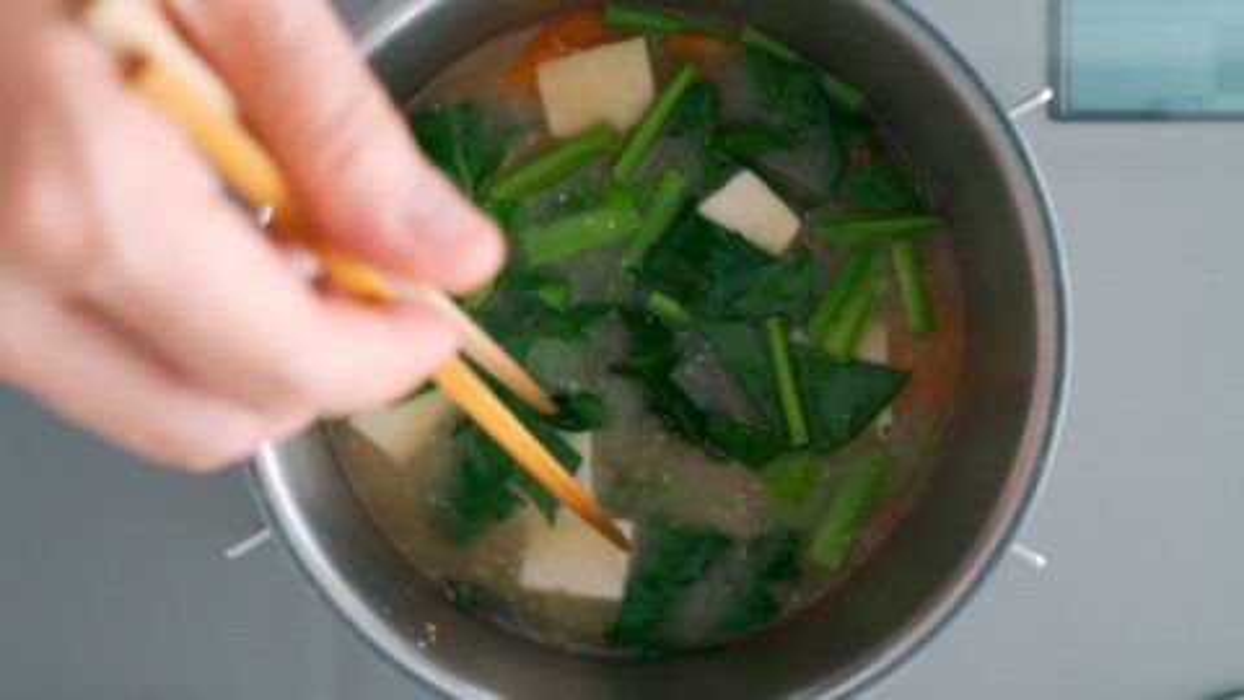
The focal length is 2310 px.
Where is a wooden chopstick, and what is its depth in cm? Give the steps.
Location: (361, 278)
Opposite edges: (128, 55), (625, 537)
Apparent size = √((625 - 128)² + (537 - 55)²) = 692 px
Real size ≈ 14.3 cm
Distance = focal length · real size / apparent size = 2310 · 14.3 / 692 = 47.7 cm
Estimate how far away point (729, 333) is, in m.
0.714
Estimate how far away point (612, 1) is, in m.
0.722
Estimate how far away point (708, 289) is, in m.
0.711
